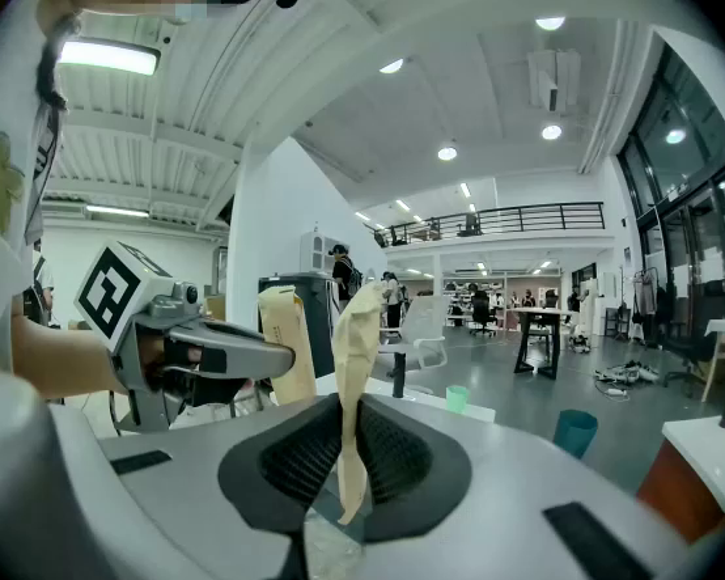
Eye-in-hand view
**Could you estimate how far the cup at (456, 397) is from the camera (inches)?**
Approximately 22.0 in.

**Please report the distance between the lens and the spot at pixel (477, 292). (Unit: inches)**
Its depth is about 193.7 in.

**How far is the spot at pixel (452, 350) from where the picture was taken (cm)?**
Approximately 338.4 cm.

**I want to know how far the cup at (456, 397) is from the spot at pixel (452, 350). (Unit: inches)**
Approximately 126.6 in.

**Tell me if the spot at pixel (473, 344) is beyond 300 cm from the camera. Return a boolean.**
true

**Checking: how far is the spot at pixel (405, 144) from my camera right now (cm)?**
Somewhere near 516.7 cm.

